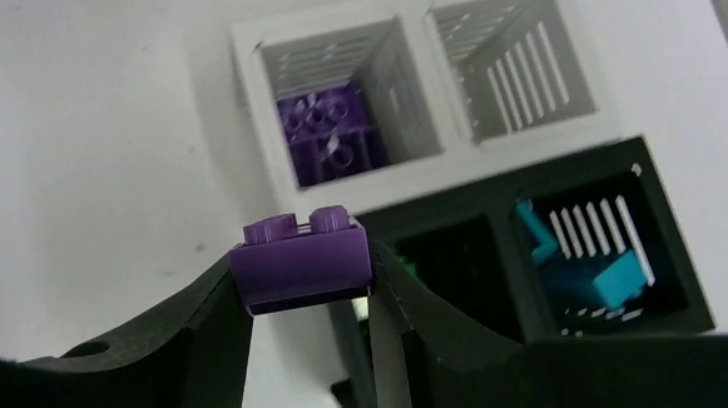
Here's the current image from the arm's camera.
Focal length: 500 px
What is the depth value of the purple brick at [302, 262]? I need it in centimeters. 11.6 cm.
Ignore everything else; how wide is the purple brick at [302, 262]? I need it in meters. 0.032 m.
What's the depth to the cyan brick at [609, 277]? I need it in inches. 10.4 in.
